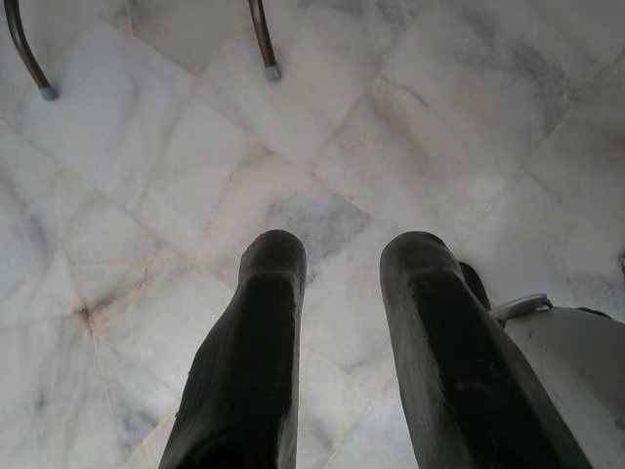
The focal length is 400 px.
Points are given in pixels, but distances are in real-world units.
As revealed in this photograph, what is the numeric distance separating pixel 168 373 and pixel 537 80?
78.1 cm

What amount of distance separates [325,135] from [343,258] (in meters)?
0.20

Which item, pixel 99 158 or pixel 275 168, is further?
pixel 99 158

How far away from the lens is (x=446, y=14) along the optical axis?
0.62 m

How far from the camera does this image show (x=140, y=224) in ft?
2.38

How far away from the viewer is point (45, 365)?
0.78 m

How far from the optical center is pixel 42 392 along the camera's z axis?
77.8 centimetres

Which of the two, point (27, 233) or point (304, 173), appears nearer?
point (304, 173)

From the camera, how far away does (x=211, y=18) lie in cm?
69.3

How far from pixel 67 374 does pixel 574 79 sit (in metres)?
1.01

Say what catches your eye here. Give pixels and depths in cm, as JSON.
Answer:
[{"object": "marble floor", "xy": [147, 195], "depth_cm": 72.2}]

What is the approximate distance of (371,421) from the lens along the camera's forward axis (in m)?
0.65

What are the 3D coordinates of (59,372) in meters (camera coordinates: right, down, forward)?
(-0.493, 0.267, 0.769)

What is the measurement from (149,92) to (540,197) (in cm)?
68.3

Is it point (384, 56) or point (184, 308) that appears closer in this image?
point (384, 56)

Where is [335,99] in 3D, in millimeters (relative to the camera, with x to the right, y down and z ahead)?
(36, -223, 652)

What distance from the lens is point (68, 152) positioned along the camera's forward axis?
0.76 m

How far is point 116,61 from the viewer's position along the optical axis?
736 millimetres
